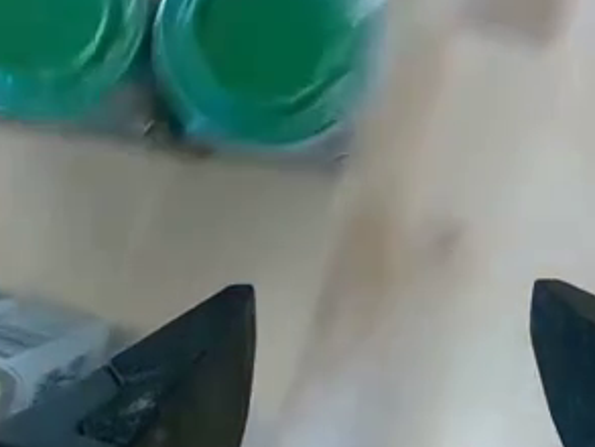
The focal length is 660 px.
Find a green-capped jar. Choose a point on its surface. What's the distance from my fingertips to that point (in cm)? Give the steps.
Where the fingertips would meet: pixel (388, 314), depth ≈ 11.0 cm
Green-capped jar: pixel (271, 7), depth ≈ 12.5 cm
Ahead = object depth − fingertip depth = 12.5 − 11.0 = 1.5 cm
Right of the fingertips ≈ -2.1 cm
Down from the fingertips ≈ -5.6 cm
Total distance = √(ahead² + right² + down²) = √(1.5² + (-2.1)² + (-5.6)²) = 6.2 cm
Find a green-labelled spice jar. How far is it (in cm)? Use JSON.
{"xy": [41, 9], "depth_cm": 12.5}
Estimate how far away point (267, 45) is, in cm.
12.5
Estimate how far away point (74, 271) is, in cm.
23.2
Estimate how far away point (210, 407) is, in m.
0.080
